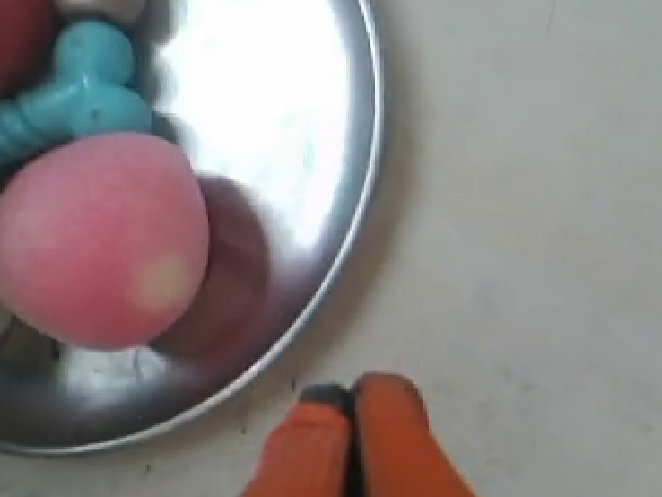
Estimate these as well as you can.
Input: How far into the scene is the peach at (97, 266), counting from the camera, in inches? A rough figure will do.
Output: Its depth is about 11 inches.
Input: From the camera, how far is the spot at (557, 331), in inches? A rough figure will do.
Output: Roughly 13 inches from the viewpoint.
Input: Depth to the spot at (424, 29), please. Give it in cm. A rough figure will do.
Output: It's roughly 35 centimeters from the lens.
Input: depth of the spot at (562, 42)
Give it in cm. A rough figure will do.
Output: About 33 centimeters.
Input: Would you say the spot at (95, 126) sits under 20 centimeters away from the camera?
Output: Nope
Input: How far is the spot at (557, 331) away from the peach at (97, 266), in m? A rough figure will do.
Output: Roughly 0.16 meters in a straight line.
